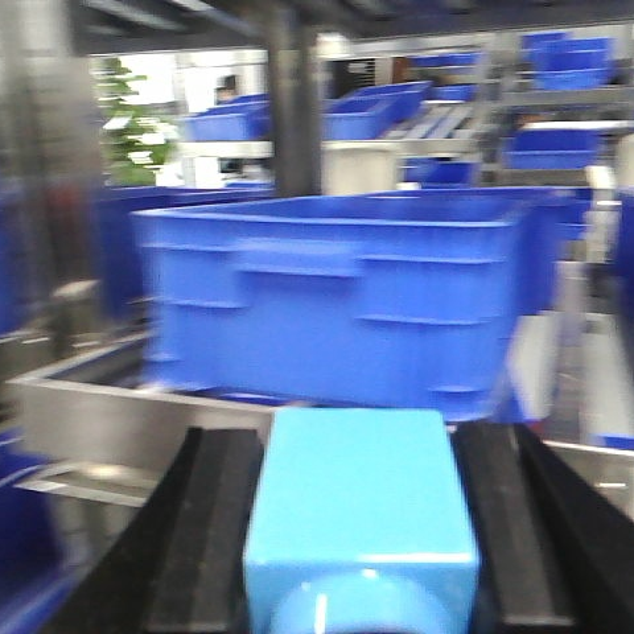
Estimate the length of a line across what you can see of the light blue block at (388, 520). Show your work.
Physical size ≈ 2.8 cm
Edges: (250, 520), (470, 520)
Size in the image = 470 - 250 = 220 px
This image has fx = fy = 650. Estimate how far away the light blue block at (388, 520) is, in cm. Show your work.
Distance from the camera = focal length × physical size / size in the image = 650 × 2.8 / 220 = 8.3 cm
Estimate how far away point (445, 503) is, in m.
0.087
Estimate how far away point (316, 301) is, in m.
0.545
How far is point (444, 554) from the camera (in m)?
0.079
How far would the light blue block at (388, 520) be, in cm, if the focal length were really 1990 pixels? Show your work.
Distance from the camera = focal length × physical size / size in the image = 1990 × 2.8 / 220 = 25.3 cm
